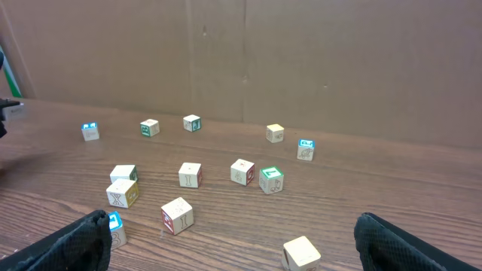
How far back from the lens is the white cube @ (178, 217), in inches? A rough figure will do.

~12 in

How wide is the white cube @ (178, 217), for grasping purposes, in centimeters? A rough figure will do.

~4 cm

